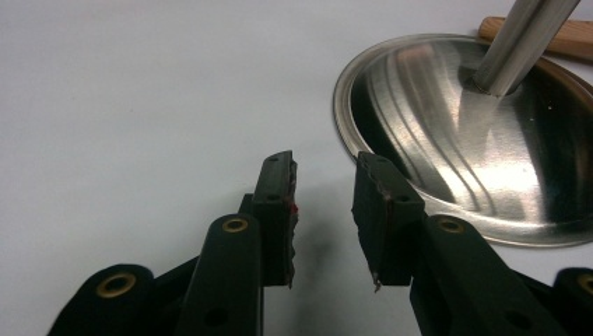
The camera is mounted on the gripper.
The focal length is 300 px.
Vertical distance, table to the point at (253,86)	0.0 centimeters
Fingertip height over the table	2.1 centimeters
